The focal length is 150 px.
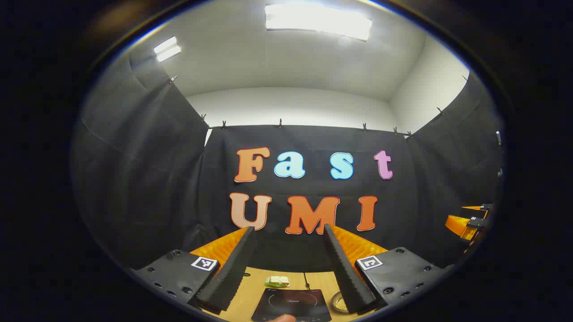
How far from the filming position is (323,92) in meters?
1.618

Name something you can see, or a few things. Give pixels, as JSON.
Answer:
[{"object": "black induction cooktop", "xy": [291, 303]}]

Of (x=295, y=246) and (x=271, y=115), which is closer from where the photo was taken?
(x=295, y=246)

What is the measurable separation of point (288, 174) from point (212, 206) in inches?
19.99

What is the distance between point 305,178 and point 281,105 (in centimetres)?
116.9

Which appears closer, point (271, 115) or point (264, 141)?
point (264, 141)

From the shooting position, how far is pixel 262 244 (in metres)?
0.660

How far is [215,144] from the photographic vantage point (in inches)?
32.43

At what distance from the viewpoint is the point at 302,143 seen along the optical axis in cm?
82.0

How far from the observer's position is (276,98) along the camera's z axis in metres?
1.576

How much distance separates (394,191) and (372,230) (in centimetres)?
29.2

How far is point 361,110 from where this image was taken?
5.203 feet

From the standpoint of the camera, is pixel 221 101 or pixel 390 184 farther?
pixel 221 101

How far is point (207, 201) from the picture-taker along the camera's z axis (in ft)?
2.444

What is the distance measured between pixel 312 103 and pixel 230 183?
138.9 centimetres

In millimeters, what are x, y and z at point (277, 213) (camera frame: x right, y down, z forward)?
(-46, 311, 721)

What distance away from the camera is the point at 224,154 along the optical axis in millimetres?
821

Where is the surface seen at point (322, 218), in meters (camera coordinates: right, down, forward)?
(0.192, 0.336, 0.693)
